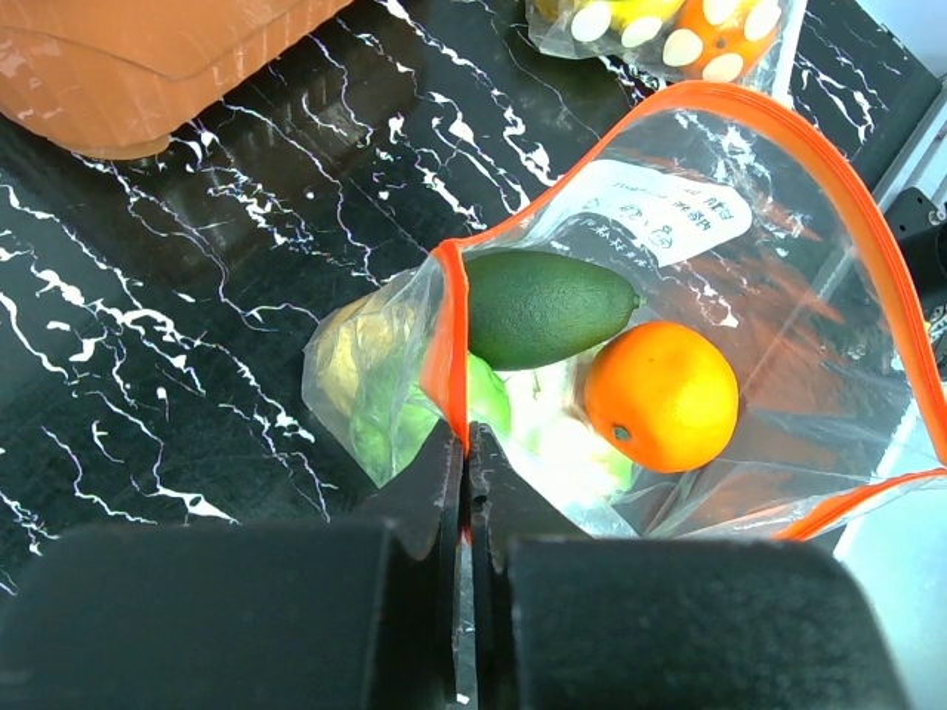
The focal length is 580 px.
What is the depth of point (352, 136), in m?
0.397
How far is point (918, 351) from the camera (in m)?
0.176
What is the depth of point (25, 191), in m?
0.336
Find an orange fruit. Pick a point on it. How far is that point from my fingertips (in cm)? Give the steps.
Where the fingertips would meet: pixel (468, 435), depth ≈ 14.9 cm
Orange fruit: pixel (662, 391), depth ≈ 26.2 cm
Forward = object depth - fingertip depth = 26.2 - 14.9 = 11.3 cm
Right of the fingertips ≈ 8.7 cm
Down from the fingertips ≈ -0.5 cm
Total distance = sqrt(forward^2 + right^2 + down^2) = sqrt(11.3^2 + 8.7^2 + (-0.5)^2) = 14.3 cm
